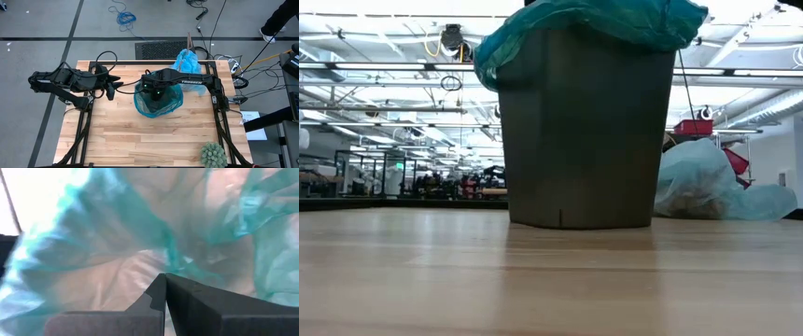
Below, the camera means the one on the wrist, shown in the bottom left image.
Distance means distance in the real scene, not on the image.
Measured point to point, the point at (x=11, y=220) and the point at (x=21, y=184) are 9.7 centimeters apart.
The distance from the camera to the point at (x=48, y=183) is 33.2 centimeters.
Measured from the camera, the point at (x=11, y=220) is 37.3 centimeters away.
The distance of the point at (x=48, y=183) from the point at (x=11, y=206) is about 12.4 centimeters.
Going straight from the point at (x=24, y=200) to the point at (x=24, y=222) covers 5.1 centimeters.
